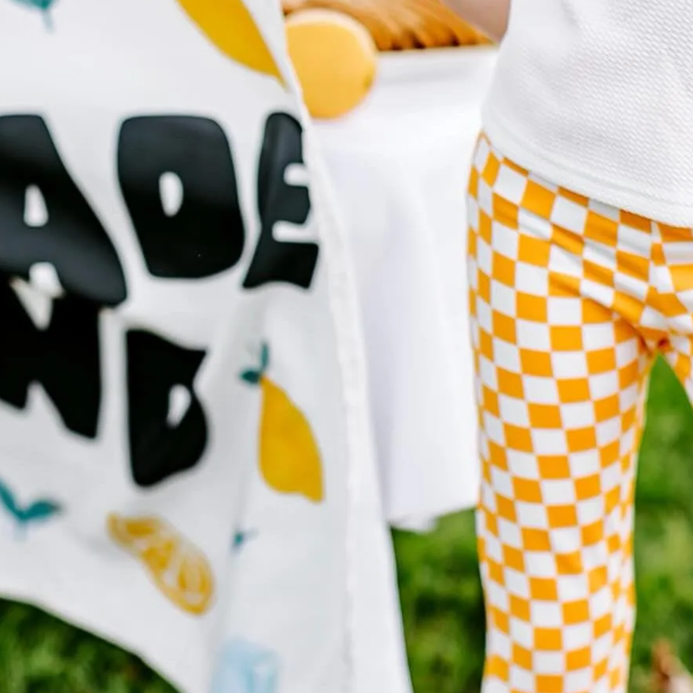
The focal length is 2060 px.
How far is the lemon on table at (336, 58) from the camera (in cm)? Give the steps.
Opposite edges: (328, 10), (328, 120)
Actual size ≈ 11.1 cm
Apparent size = 120 - 10 = 110 px
Distance = focal length × actual size / apparent size = 2060 × 11.1 / 110 = 207.9 cm
